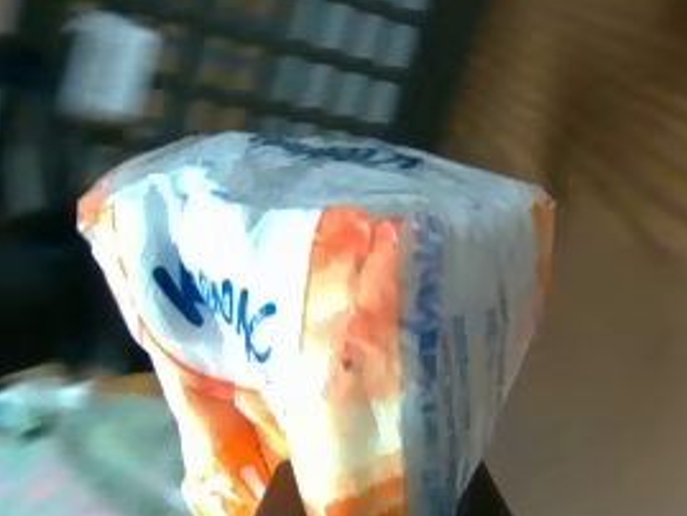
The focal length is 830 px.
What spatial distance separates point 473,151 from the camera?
501mm

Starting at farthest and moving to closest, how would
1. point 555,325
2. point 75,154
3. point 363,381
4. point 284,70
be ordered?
point 284,70 > point 555,325 > point 75,154 > point 363,381

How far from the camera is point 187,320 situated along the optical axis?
0.096m

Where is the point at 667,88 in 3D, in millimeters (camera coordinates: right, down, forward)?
(146, -77, 367)

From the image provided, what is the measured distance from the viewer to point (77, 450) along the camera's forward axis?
1.036m

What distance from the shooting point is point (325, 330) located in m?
0.076

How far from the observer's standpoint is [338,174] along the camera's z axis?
0.089 m

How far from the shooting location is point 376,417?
0.076 metres

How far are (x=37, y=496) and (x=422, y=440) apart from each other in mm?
1076

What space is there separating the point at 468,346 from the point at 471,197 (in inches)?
0.57

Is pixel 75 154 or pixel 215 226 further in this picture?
pixel 75 154

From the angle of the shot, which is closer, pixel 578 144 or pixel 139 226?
pixel 139 226

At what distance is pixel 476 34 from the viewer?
0.518 m

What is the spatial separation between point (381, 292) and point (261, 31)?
40.6 cm

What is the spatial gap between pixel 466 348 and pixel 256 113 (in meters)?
0.407

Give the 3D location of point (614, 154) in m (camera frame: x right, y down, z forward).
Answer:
(0.130, -0.049, 0.391)

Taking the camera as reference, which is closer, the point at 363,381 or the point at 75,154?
the point at 363,381

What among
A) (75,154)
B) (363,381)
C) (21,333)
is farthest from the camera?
(75,154)

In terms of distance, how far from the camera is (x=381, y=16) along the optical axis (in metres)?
0.484

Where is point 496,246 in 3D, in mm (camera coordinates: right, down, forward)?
(15, -1, 81)

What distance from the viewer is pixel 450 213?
78 millimetres

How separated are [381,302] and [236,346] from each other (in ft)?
0.074
